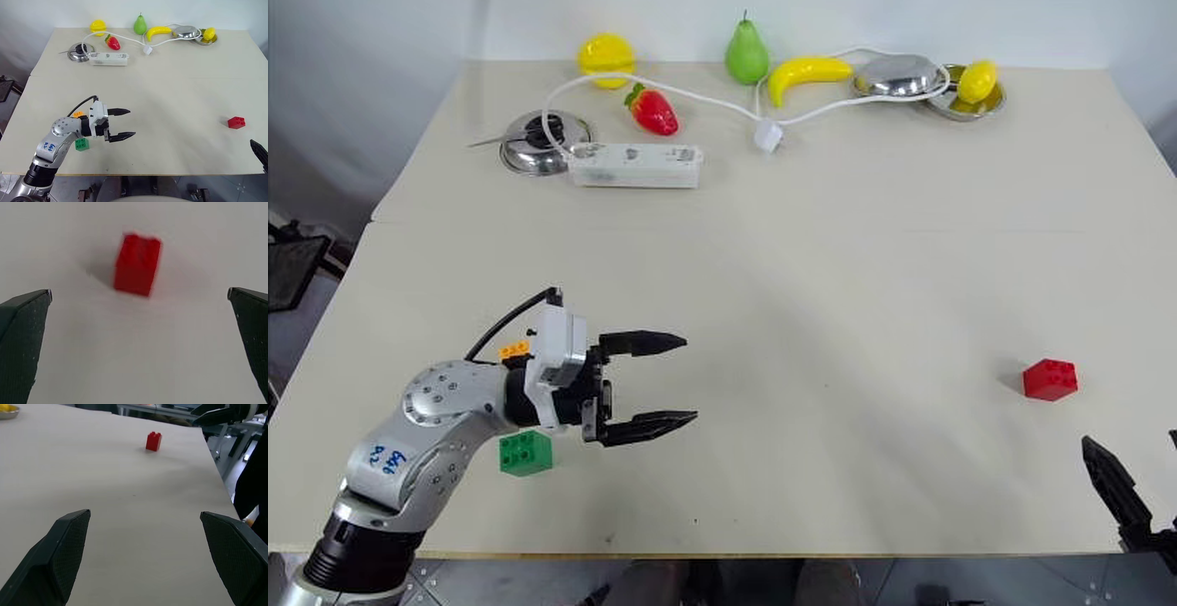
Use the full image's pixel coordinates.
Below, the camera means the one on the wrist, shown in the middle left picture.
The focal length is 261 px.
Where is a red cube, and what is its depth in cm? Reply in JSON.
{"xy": [137, 264], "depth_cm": 18.1}
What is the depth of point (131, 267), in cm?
18.2
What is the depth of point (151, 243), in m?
0.19
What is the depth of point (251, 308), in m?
0.09
